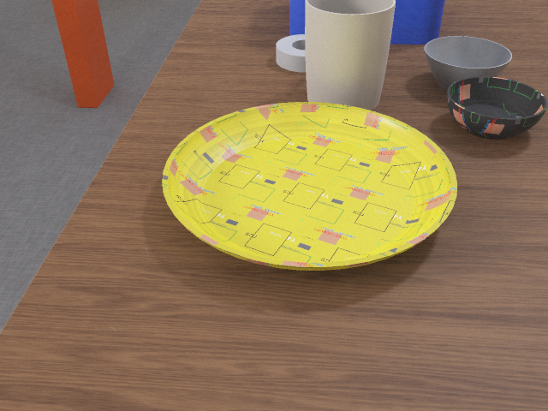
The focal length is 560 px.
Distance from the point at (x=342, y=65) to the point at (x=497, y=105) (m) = 0.161
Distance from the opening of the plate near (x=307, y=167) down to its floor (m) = 0.022
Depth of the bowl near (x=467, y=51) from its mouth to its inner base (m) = 0.034
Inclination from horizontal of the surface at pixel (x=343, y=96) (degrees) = 86
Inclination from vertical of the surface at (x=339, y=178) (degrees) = 90
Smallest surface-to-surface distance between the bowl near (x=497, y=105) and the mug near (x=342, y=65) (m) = 0.062
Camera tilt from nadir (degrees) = 53
